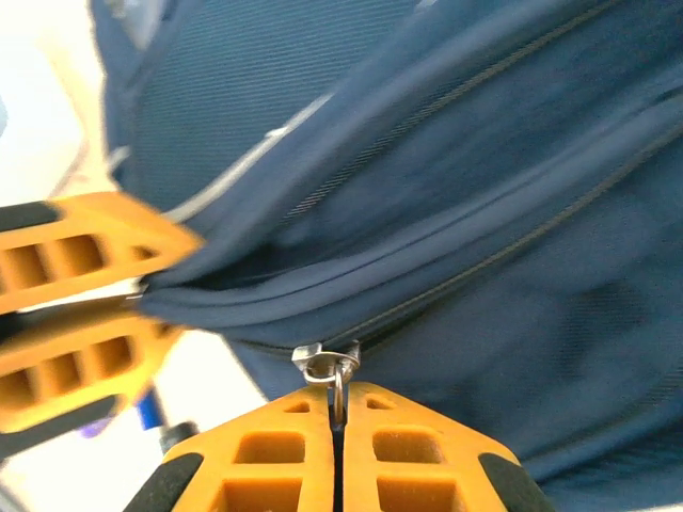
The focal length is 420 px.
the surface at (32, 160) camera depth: 15.2 inches
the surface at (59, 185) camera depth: 16.5 inches
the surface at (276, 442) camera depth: 2.9 inches
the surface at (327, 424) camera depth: 2.8 inches
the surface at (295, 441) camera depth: 2.8 inches
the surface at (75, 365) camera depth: 4.6 inches
